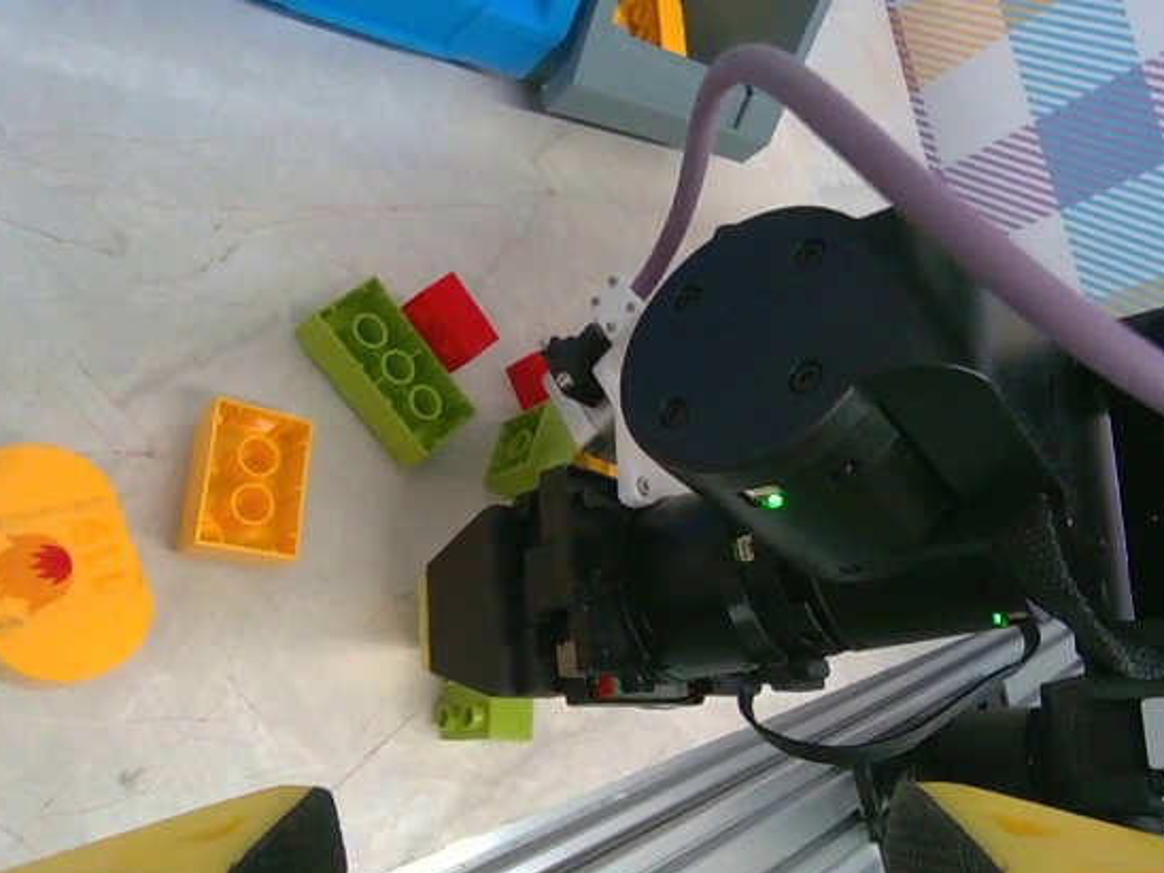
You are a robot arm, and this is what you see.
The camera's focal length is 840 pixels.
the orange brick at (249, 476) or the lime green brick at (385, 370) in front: the orange brick
